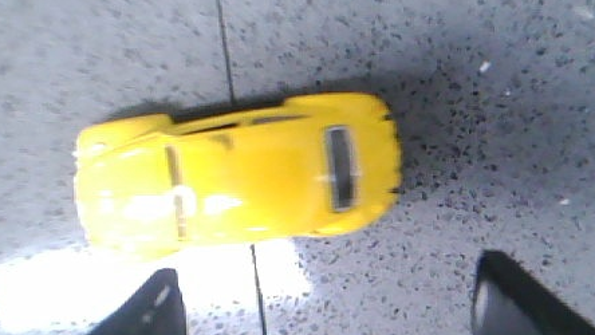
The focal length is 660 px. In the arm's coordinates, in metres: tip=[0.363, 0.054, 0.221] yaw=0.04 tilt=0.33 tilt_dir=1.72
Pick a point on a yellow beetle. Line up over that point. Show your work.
Yellow beetle: at (308, 165)
Going straight down, the gripper lands at: (348, 224)
Offset right in the image ≈ -0.010 m
Offset up in the image ≈ 0.018 m
Image right, in the arm's axes = (cos(yaw), sin(yaw)) = (cos(0.04), sin(0.04)) = (0.999, 0.040)
Image up, in the arm's axes = (-sin(yaw), cos(yaw)) = (-0.040, 0.999)
Move = offset right * image right + offset up * image up = -0.010 * (0.999, 0.040) + 0.018 * (-0.040, 0.999) = (-0.011, 0.018) m
Target = tip + move = (0.363, 0.054) + (-0.011, 0.018) = (0.352, 0.072) m
Distance to move = sqrt((-0.011)^2 + 0.018^2) = 0.021 m
Lined up before moving (within 0.02 m)? 0.021 >= 0.02, so no
